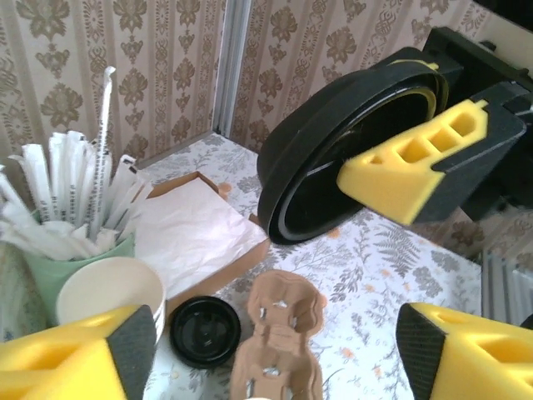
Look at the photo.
Turn this picture upside down. Is the green cup seen at (x=51, y=274) then on the right or left of the lid seen at (x=204, y=324)? right
With the camera looking straight north, which compass direction, east or west, leads from the lid seen at (x=204, y=324) toward the green cup seen at (x=51, y=274)? west
